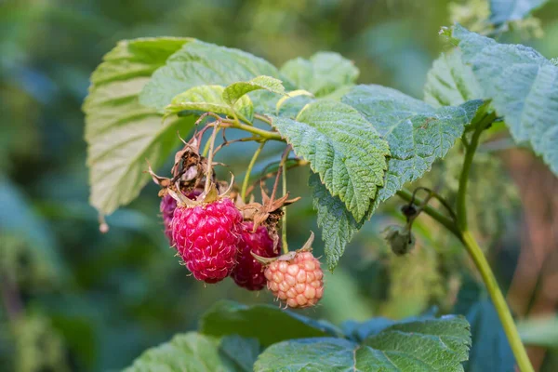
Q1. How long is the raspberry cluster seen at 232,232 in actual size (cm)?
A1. 5.3

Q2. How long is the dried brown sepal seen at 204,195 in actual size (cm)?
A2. 1.4

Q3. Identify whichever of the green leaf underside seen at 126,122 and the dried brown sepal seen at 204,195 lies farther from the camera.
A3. green leaf underside

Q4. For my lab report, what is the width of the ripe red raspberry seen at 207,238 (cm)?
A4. 1.9

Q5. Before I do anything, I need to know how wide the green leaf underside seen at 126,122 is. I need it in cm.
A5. 3.1

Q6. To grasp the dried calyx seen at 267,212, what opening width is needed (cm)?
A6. 1.5

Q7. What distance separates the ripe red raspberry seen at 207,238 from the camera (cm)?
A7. 23.6

